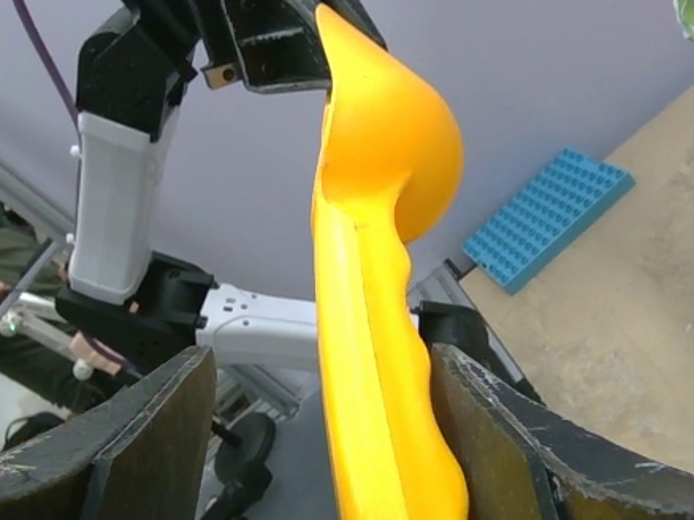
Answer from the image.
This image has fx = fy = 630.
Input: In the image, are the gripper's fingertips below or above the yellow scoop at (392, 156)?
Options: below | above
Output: below
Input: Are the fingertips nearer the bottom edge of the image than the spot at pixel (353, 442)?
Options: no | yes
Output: no
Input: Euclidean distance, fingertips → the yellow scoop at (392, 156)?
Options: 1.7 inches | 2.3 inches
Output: 2.3 inches
